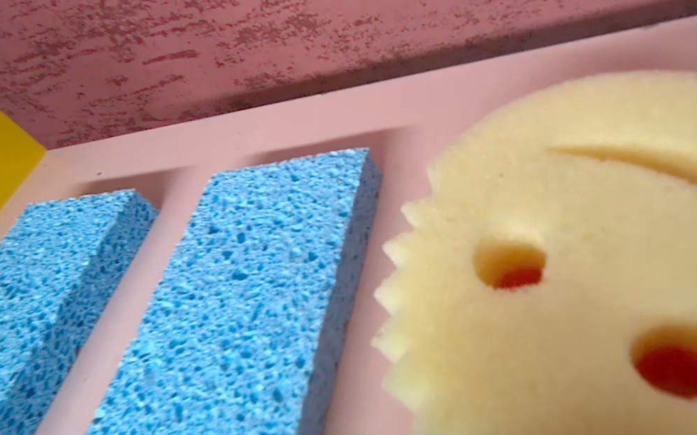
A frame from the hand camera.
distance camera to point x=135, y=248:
22.9 cm
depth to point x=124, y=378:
16.4 cm
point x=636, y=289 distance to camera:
8.2 cm
